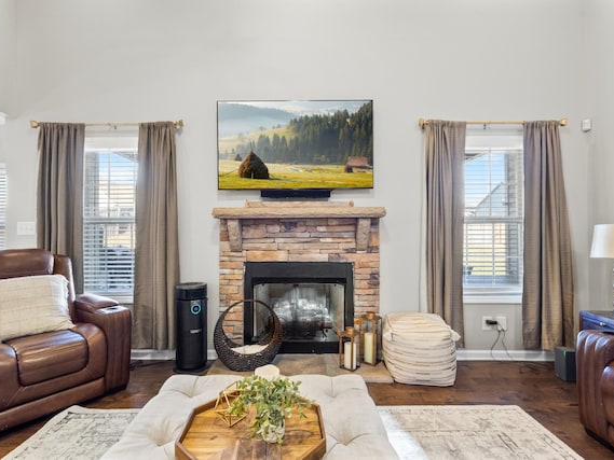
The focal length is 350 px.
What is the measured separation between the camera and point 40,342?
2.30 metres

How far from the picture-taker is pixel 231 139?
340 centimetres

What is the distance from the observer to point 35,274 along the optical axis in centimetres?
280

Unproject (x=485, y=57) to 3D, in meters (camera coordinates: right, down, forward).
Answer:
(1.75, -1.70, 3.47)

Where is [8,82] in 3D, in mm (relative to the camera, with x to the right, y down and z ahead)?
(-2907, -1437, 3364)

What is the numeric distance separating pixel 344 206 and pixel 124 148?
229 centimetres

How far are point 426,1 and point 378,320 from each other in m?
3.15

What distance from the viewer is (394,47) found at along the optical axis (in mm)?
3464

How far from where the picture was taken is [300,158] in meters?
3.39

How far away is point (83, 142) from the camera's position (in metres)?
3.39

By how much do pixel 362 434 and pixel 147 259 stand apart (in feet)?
8.67

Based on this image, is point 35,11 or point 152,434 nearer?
point 152,434

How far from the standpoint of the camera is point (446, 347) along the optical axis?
286 centimetres

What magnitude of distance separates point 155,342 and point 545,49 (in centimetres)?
473

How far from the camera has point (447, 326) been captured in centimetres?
297

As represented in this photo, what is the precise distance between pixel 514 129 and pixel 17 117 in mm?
4918

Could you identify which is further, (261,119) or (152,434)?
(261,119)

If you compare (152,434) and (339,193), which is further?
(339,193)

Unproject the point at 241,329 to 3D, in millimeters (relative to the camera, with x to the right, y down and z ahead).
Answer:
(-633, 952, 3352)

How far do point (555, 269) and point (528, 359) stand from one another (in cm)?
90

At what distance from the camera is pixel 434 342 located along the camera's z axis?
9.35 feet
